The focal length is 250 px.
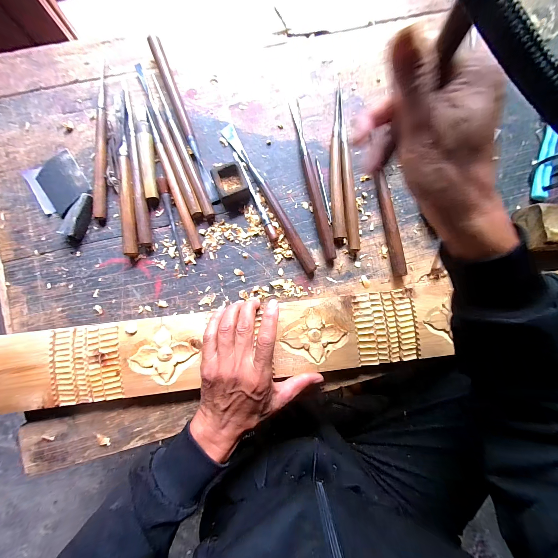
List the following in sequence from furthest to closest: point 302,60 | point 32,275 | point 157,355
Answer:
point 302,60
point 32,275
point 157,355

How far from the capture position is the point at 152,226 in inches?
14.68

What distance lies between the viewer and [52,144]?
0.38m

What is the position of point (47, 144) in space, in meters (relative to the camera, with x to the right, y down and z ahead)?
(-0.352, -0.204, 0.375)

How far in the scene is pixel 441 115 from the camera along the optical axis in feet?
0.54

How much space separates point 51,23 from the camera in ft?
2.29

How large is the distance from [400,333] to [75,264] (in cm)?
47.9

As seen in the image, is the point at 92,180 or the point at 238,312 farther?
the point at 92,180

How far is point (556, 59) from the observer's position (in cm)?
42.0

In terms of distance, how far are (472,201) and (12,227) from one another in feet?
1.85

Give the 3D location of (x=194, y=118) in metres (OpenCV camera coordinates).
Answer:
(-0.132, -0.251, 0.386)

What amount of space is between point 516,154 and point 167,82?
574 mm

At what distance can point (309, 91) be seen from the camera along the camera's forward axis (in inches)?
15.67

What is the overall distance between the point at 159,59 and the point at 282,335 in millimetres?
449

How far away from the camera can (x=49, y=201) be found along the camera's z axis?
369mm

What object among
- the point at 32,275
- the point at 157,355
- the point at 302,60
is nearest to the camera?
the point at 157,355

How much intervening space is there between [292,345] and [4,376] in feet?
1.23

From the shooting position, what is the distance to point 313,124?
0.40 meters

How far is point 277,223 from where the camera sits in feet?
1.23

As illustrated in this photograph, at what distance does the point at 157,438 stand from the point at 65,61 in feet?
1.93

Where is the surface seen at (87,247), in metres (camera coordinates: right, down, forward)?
(-0.287, -0.047, 0.370)

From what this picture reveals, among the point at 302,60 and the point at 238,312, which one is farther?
the point at 302,60

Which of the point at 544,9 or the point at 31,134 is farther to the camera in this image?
the point at 544,9
